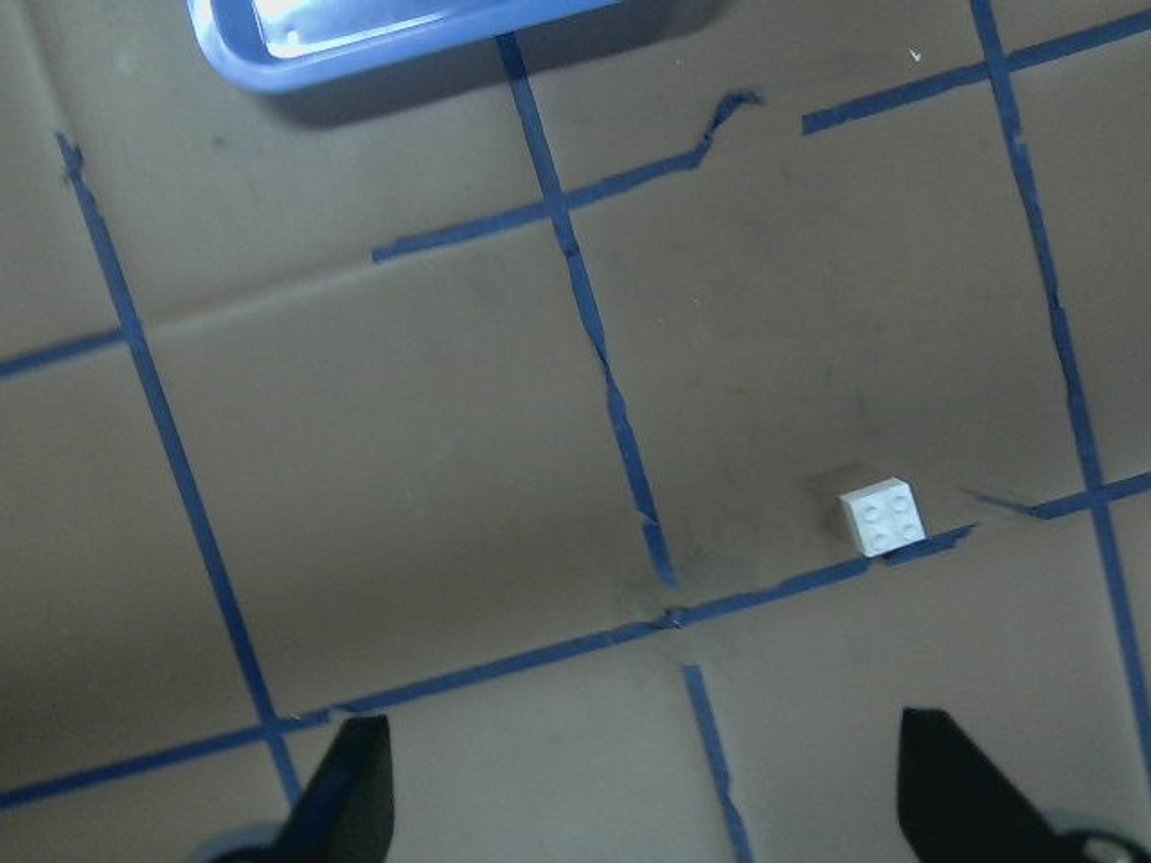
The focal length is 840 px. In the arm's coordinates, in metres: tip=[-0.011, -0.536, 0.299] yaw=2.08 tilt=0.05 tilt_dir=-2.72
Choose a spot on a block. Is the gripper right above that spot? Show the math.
Block: at (882, 511)
Where the gripper would land: (600, 501)
Error right in the image ≈ 0.148 m
Error up in the image ≈ -0.004 m
Image right, in the arm's axes = (cos(yaw), sin(yaw)) = (cos(2.08), sin(2.08)) = (-0.487, 0.873)
Image up, in the arm's axes = (-sin(yaw), cos(yaw)) = (-0.873, -0.487)
Move = error right × image right + error up × image up = 0.148 × (-0.487, 0.873) + (-0.004) × (-0.873, -0.487) = (-0.069, 0.131) m
New position = tip + move = (-0.011, -0.536) + (-0.069, 0.131) = (-0.080, -0.405) m
Distance to move = √((-0.069)² + 0.131²) = 0.148 m
Lined up (within 0.02 m)? 0.148 ≥ 0.02, so no
